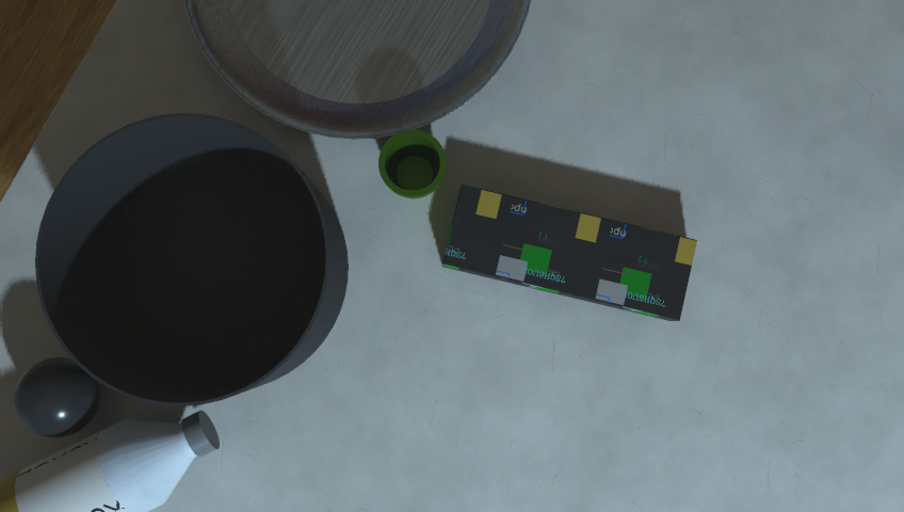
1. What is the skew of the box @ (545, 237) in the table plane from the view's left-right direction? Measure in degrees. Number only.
13
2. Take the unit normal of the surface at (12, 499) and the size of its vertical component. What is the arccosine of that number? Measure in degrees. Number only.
29
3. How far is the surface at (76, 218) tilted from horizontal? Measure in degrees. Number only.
90
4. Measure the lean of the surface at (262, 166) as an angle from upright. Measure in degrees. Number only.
90
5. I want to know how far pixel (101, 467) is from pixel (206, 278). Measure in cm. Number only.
15
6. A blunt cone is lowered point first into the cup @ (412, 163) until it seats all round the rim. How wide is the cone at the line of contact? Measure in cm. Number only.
4
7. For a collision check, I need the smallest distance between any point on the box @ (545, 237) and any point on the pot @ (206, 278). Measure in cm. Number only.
7
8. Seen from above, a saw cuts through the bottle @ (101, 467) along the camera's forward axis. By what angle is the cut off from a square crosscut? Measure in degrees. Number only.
26
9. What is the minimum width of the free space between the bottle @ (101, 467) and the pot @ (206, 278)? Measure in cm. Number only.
1
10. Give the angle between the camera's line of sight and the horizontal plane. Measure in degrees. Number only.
86
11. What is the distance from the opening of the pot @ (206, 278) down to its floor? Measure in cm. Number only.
11
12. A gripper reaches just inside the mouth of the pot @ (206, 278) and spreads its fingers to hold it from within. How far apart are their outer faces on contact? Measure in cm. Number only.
18
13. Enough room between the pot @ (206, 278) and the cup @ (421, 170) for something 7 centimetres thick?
No
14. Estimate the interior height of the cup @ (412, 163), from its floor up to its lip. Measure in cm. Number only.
5
